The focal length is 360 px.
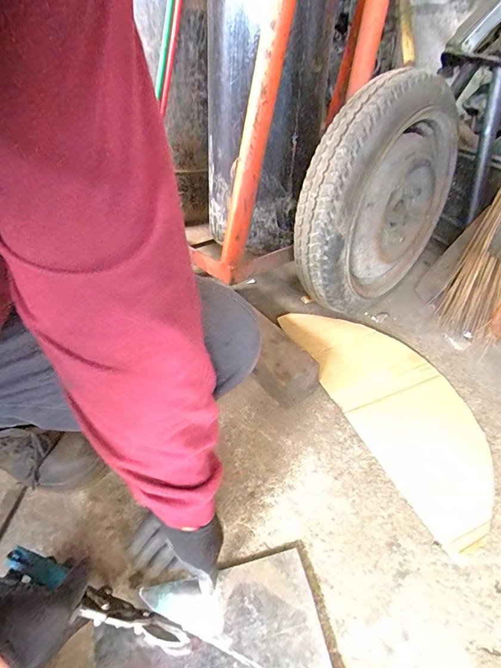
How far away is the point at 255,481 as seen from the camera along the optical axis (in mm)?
588

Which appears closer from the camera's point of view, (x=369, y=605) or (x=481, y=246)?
(x=369, y=605)

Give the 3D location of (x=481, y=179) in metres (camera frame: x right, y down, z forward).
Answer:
(0.597, -0.399, 0.927)

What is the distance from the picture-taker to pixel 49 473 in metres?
0.571

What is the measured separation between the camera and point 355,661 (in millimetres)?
422

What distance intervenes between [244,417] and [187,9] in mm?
851

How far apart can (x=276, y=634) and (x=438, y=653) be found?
0.190 m

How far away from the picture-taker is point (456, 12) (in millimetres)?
1383

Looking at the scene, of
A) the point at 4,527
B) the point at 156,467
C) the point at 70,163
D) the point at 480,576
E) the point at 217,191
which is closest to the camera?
the point at 70,163

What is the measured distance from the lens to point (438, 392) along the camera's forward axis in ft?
2.306

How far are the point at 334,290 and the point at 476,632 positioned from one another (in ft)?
1.806

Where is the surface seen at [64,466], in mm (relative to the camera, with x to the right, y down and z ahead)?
(-298, 212, 572)

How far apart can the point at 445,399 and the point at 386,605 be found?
1.244ft

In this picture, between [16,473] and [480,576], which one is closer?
[480,576]

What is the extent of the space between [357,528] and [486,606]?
0.171m

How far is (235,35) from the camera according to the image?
612 mm

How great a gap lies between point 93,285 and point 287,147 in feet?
1.924

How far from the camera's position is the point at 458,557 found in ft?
1.627

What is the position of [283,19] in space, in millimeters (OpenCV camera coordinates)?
(50, -471, 536)

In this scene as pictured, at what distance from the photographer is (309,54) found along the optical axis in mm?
642

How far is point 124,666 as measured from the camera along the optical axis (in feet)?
1.390

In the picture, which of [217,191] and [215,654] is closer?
[215,654]

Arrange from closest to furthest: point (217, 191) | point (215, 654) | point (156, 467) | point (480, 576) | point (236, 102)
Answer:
point (156, 467) → point (215, 654) → point (480, 576) → point (236, 102) → point (217, 191)
